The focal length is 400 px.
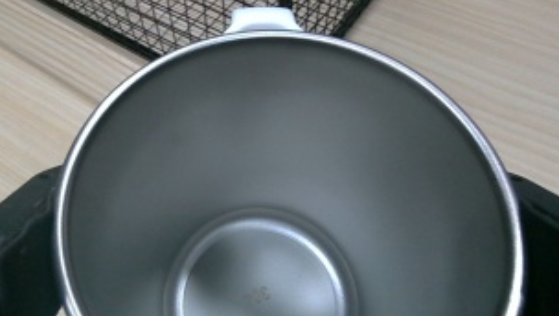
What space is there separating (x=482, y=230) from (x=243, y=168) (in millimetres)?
52

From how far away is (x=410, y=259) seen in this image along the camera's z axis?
0.090 metres

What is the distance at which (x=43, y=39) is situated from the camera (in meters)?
0.285

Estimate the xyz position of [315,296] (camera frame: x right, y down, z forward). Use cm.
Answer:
(0.9, 3.5, 10.2)

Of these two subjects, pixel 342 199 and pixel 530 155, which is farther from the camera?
pixel 530 155

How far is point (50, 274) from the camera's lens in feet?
0.218

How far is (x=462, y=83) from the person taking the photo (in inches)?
11.08

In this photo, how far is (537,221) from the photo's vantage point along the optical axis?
7.2cm

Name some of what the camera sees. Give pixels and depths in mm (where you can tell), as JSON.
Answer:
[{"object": "mug", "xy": [287, 208], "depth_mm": 110}, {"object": "white handle", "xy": [263, 19]}]

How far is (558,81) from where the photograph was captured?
0.286m

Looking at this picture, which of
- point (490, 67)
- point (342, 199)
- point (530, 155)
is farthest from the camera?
point (490, 67)

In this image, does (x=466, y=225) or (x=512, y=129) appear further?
(x=512, y=129)

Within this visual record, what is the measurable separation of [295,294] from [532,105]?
0.243m

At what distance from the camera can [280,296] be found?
4.00 inches

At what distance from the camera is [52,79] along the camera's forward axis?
266mm

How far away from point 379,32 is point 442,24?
4.8cm

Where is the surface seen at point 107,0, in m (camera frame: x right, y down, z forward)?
(-0.138, -0.127, 0.305)

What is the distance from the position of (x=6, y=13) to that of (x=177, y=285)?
318mm
